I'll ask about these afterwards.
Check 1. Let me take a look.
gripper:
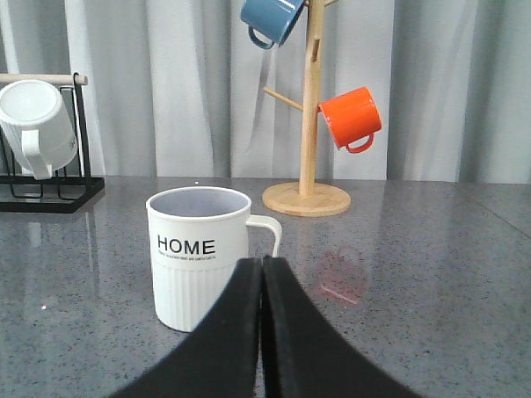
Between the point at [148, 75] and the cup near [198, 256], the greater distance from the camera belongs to the point at [148, 75].
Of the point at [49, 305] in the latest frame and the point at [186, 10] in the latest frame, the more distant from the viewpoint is the point at [186, 10] in the latest frame.
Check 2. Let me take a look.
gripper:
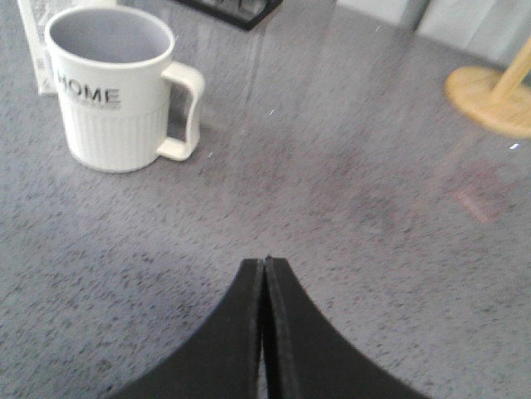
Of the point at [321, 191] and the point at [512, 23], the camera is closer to the point at [321, 191].
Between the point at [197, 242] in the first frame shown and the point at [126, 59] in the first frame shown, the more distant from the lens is the point at [126, 59] in the first frame shown.
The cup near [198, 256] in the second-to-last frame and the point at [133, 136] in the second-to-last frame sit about 52.6 cm from each other.
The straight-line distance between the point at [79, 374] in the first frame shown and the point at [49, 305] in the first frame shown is 9.9 cm.
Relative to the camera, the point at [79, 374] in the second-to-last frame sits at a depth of 29.2 cm.
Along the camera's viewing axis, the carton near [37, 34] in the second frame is 32.6 cm out.
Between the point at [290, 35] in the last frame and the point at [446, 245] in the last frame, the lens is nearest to the point at [446, 245] in the last frame.
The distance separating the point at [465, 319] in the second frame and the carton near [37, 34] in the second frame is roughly 39.0 cm.
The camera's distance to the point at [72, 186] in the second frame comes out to 30.4 cm.
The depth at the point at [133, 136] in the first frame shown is 78.1 cm.
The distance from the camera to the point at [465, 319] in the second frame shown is 29.6 cm.
